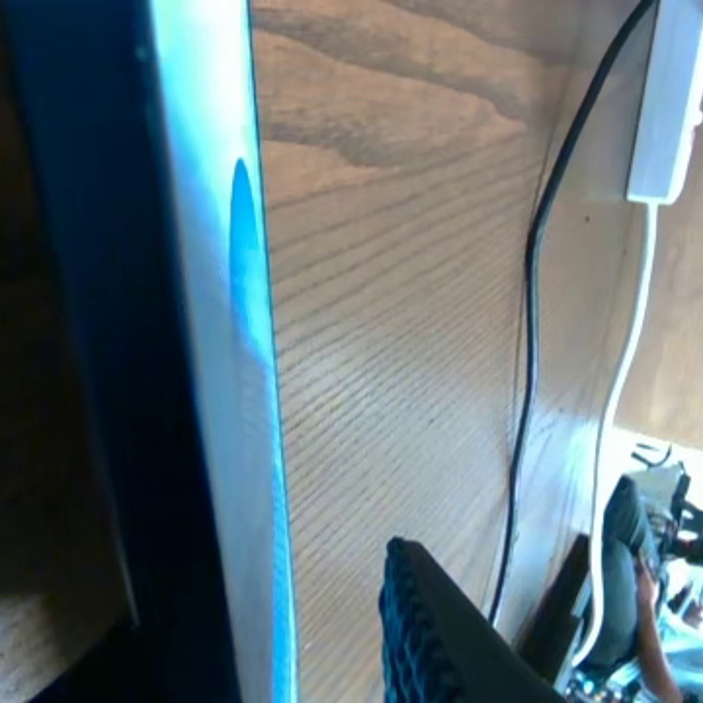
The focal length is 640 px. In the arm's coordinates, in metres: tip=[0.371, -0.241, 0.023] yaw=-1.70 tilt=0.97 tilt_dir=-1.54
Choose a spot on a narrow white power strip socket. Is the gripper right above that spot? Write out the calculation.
Narrow white power strip socket: pixel (668, 88)
Where the gripper would land: (150, 507)
Error right in the image ≈ 0.369 m
Error up in the image ≈ 0.092 m
Image right, in the arm's axes = (cos(yaw), sin(yaw)) = (cos(-1.70), sin(-1.70)) = (-0.129, -0.992)
Image up, in the arm's axes = (-sin(yaw), cos(yaw)) = (0.992, -0.129)
Move = error right × image right + error up × image up = 0.369 × (-0.129, -0.992) + 0.092 × (0.992, -0.129) = (0.044, -0.378) m
Goal = tip + move = (0.371, -0.241) + (0.044, -0.378) = (0.415, -0.619) m
Length of the move = √(0.044² + (-0.378)²) = 0.381 m
Lined up (within 0.02 m)? 0.381 ≥ 0.02, so no
